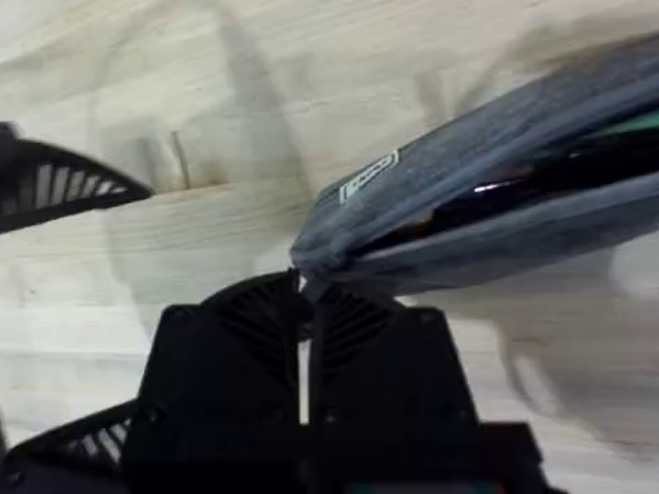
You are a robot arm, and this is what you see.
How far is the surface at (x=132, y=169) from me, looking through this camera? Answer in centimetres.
40.4
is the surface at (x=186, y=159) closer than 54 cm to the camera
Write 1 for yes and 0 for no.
1
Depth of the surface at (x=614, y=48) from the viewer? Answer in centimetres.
26.6
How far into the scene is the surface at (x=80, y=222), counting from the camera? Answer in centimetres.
43.9
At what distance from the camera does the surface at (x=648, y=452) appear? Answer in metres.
0.303
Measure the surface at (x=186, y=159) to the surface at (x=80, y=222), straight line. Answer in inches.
5.3
